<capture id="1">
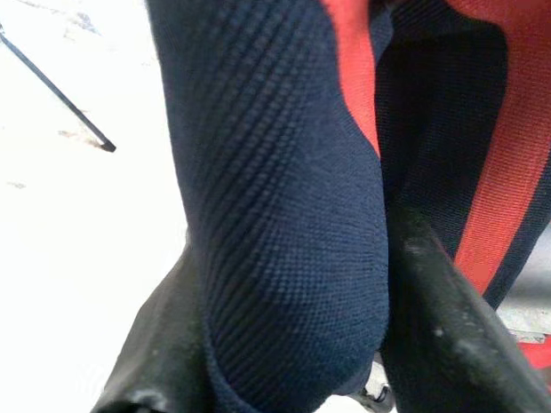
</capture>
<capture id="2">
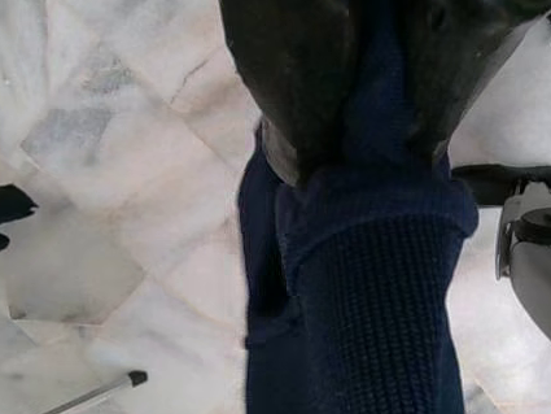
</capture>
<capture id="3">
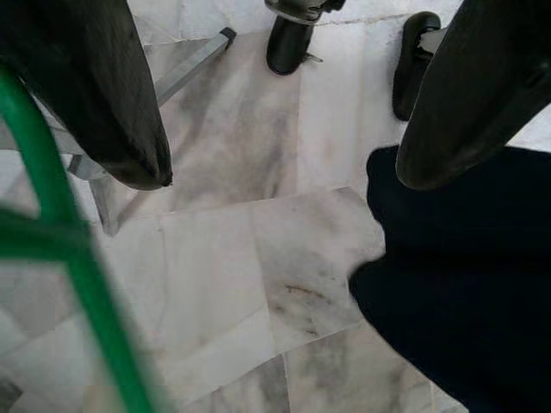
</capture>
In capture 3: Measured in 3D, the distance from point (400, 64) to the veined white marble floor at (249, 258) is 46.3 centimeters.
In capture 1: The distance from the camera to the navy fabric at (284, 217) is 5.1 centimeters.
